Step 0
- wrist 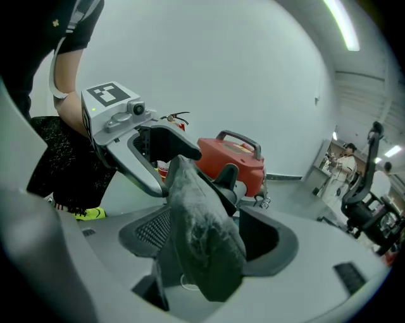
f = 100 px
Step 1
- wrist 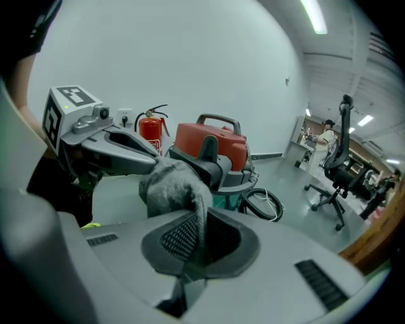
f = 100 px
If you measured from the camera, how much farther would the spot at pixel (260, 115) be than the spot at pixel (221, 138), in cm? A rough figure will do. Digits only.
72
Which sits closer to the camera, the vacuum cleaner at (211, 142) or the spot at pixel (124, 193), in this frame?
vacuum cleaner at (211, 142)
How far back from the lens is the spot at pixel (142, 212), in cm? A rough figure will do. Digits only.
42
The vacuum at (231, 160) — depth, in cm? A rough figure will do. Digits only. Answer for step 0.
20
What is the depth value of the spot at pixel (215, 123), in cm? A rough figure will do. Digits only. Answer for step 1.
72
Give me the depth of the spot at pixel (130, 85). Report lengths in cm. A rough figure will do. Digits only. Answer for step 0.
42
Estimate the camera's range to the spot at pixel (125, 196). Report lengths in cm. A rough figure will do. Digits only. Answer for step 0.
46
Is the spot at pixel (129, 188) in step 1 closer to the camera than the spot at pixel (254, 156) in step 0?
No.
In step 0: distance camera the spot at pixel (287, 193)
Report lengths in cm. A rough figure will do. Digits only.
86
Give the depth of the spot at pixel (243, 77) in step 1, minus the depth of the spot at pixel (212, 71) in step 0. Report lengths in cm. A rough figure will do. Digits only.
16
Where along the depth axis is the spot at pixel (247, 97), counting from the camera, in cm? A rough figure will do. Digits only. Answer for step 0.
55
